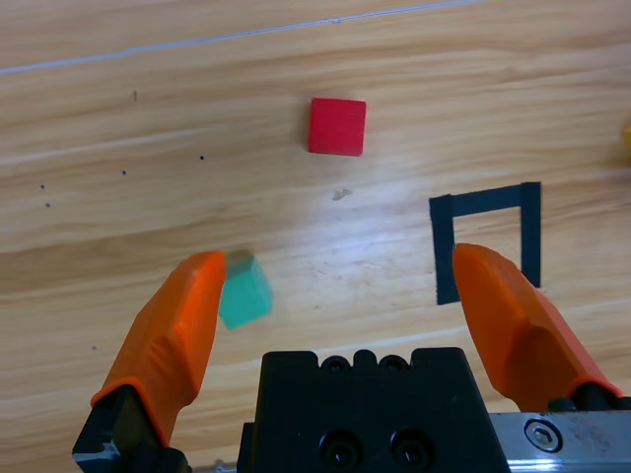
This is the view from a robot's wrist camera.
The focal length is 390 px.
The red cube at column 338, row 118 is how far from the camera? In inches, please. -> ~11.2 inches
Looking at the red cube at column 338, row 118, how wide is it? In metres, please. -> ~0.040 metres
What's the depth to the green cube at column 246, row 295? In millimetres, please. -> ~311 millimetres
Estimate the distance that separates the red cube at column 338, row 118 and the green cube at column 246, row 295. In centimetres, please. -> ~15.4 centimetres
